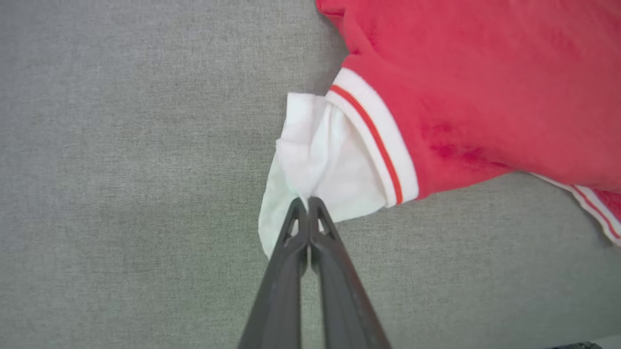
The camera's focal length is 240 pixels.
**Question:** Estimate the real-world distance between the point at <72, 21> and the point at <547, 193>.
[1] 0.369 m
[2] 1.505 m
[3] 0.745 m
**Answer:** 1

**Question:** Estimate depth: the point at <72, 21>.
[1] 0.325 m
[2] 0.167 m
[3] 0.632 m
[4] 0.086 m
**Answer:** 2

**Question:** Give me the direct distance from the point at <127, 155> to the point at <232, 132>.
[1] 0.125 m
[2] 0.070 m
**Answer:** 2

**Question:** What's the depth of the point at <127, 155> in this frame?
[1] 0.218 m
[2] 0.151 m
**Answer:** 2

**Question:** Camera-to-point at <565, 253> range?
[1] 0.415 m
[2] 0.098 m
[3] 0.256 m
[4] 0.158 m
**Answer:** 4

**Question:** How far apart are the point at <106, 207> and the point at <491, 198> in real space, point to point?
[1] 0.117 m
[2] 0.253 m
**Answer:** 2

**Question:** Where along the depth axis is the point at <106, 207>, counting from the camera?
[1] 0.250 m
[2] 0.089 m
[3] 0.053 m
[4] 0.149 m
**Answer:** 4

